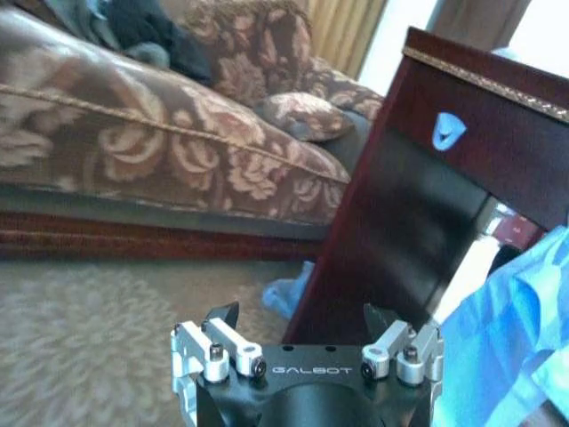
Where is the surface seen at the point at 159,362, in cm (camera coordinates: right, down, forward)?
(-34.4, 29.2, 76.5)

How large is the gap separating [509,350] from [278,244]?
847mm

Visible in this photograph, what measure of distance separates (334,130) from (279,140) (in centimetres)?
39.3

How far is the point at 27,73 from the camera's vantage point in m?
0.55

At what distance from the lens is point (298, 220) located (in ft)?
3.58

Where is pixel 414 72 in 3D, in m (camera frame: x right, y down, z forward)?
(0.291, -0.249, 0.668)

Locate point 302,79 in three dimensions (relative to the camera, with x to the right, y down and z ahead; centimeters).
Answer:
(8.2, -60.0, 170.0)

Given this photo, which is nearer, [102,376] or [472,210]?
[102,376]

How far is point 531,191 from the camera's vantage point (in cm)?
49.6

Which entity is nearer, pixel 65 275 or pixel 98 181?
pixel 98 181

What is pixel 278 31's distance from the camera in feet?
5.06

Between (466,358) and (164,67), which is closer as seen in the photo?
(466,358)

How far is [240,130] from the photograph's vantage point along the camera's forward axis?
34.95 inches

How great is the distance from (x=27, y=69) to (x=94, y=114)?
0.382 ft

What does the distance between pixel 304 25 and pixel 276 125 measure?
25.67 inches

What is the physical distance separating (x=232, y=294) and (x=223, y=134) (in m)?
0.46

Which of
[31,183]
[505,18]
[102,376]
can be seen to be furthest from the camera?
[505,18]

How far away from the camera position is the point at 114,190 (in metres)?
0.69

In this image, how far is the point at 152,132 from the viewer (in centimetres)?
70.4

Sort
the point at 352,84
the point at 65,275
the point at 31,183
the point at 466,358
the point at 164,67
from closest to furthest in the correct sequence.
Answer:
1. the point at 466,358
2. the point at 31,183
3. the point at 65,275
4. the point at 164,67
5. the point at 352,84

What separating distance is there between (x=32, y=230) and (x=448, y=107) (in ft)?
3.22

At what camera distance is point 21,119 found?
0.55m

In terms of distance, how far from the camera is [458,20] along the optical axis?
232.7 centimetres
